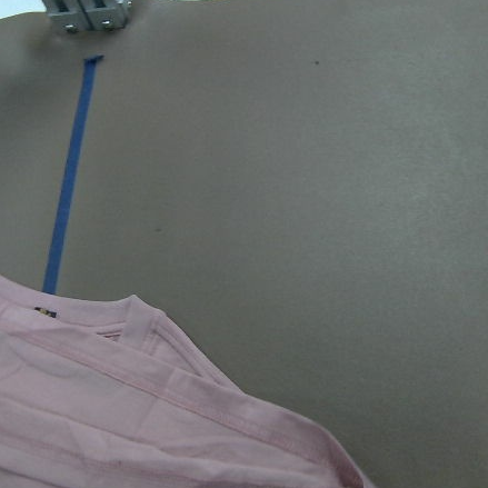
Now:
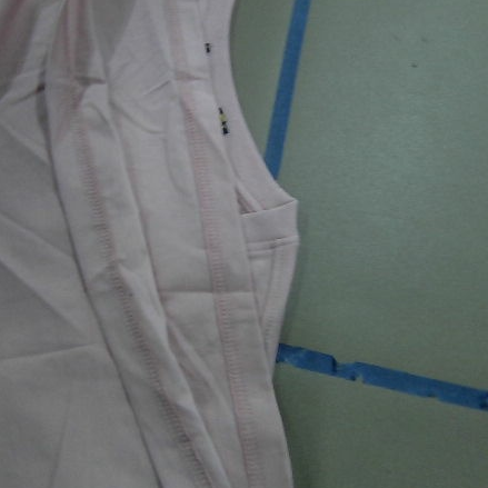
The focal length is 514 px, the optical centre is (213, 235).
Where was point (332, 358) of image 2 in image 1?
out of view
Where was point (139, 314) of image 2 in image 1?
out of view
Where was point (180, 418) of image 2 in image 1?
out of view
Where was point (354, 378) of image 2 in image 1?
out of view
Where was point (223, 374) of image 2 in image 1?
out of view
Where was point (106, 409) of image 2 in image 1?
out of view
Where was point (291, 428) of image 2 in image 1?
out of view
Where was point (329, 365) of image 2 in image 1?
out of view
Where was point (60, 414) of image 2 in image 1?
out of view
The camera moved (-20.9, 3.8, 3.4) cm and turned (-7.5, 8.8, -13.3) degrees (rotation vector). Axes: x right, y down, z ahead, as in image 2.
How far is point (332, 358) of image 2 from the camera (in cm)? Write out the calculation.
Match in image 1: out of view, so can't triangulate
Depth by eye ~ 25.7 cm
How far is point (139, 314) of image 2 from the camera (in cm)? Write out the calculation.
Match in image 1: out of view, so can't triangulate
Depth by eye ~ 25.5 cm
